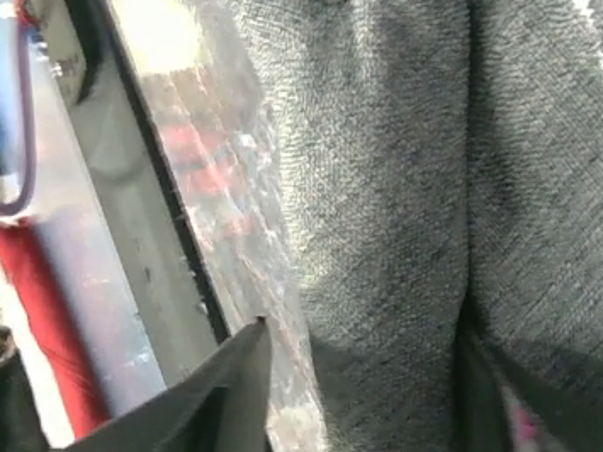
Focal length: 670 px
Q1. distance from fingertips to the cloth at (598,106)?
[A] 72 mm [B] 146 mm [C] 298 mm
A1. A

